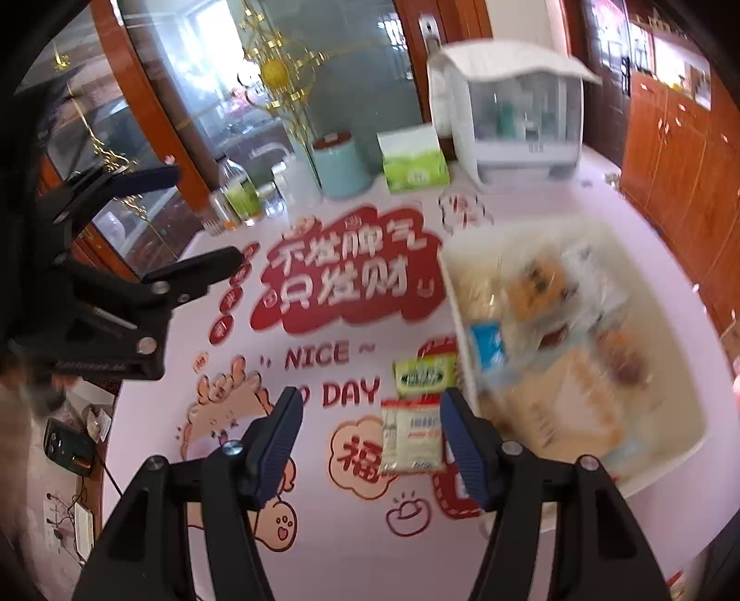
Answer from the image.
[INFO] pixel x=440, y=530 depth: 208 mm
[INFO] white packet pixel: x=412, y=437
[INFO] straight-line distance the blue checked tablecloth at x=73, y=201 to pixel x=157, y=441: not in view
[INFO] tablecloth (x, y): x=324, y=546
[INFO] can see the green packet: Y
[INFO] Euclidean pixel x=563, y=297–pixel x=539, y=310: 32 mm
[INFO] the teal canister distance from lens: 520 mm
